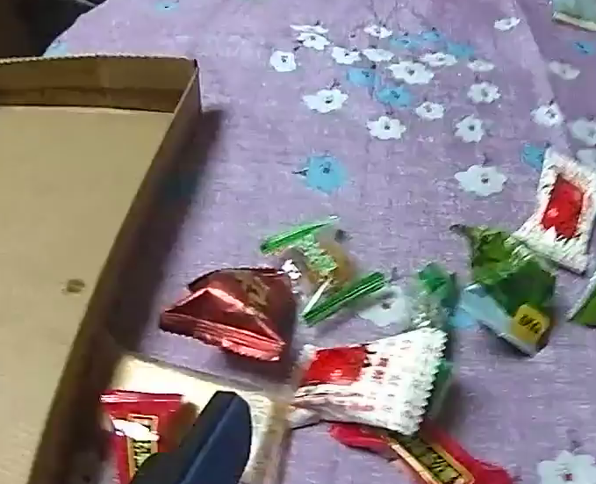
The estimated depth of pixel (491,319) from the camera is 198 mm.
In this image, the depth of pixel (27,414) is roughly 214 mm.
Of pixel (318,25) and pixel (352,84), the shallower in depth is pixel (352,84).
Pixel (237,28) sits 393 mm from the camera.
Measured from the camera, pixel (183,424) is 195 mm away.
